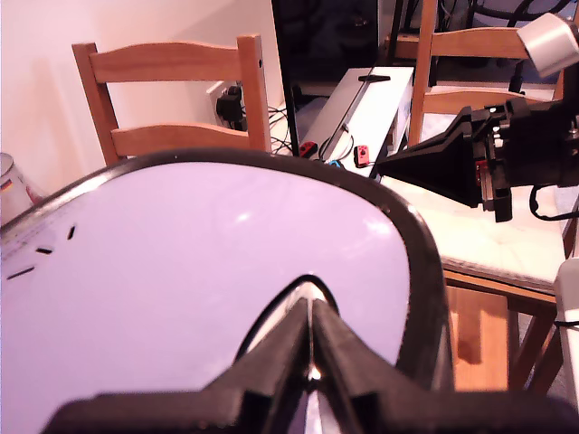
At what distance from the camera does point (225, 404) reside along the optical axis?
5.6 centimetres

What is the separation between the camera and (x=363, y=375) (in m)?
0.084

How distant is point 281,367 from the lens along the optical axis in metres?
0.088

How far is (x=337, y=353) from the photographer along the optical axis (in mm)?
93

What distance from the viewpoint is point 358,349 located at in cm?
9.5

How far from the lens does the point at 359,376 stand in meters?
0.083

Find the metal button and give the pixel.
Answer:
[306,288]

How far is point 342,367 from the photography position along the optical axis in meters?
0.087

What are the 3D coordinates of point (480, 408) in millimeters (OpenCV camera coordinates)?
(24, 25, 54)

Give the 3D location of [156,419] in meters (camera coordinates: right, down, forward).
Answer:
(-0.018, 0.027, 0.054)

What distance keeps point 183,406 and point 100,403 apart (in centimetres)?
1.2

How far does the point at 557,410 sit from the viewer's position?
5.3 cm
